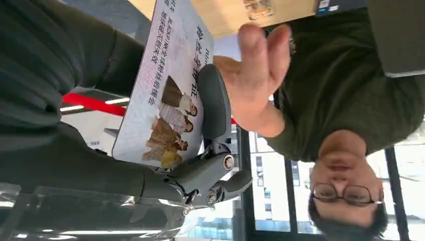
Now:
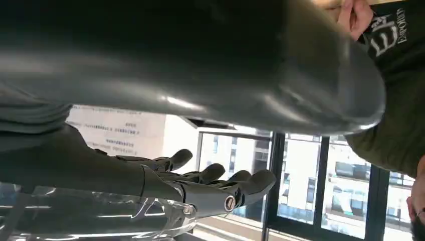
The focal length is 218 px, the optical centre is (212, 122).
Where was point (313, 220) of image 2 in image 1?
[290, 228]
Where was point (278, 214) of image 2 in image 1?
[256, 229]
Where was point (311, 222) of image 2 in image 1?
[288, 229]
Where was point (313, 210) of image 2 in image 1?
[288, 217]
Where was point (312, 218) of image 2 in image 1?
[289, 225]
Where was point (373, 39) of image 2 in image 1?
hidden
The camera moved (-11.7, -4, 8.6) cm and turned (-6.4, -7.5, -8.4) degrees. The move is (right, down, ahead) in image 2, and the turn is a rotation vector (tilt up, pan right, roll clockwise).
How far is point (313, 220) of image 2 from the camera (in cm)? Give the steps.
Match in image 1: (290, 228)
Lens distortion: small
Without the rotation = (290, 228) rotated by (6.4, 7.5, 8.4) degrees = (304, 216)
Disparity in x = 304 - 313 = -9 px, too small to triangulate
Depth ≈ 328.2 cm
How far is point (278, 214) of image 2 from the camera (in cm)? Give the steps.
Match in image 1: (256, 229)
Lens distortion: small
Without the rotation = (256, 229) rotated by (6.4, 7.5, 8.4) degrees = (269, 210)
Disparity in x = 269 - 278 = -9 px, too small to triangulate
Depth ≈ 351.2 cm
